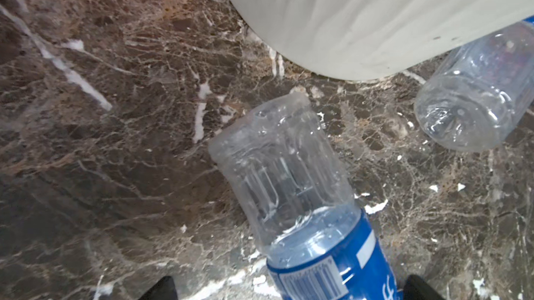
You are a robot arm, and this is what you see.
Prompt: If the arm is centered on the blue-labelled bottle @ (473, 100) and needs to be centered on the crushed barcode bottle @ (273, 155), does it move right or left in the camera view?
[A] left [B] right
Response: A

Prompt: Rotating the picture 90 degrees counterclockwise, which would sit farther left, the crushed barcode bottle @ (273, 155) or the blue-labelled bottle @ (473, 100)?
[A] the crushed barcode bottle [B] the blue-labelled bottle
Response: B

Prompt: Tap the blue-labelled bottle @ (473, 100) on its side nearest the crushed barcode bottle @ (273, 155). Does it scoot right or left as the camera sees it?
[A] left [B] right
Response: B

